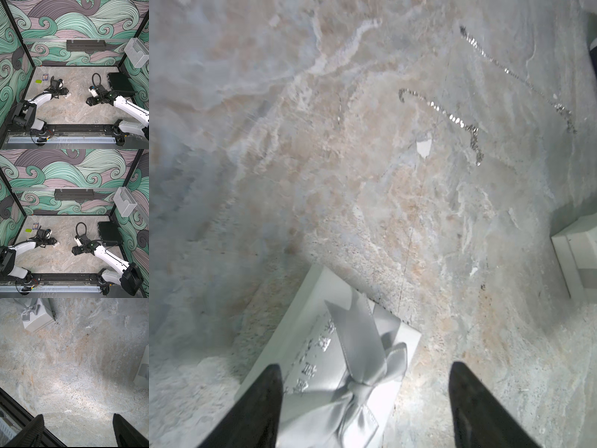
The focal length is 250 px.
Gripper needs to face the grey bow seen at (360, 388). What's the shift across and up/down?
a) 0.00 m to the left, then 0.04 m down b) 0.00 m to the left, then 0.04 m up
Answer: a
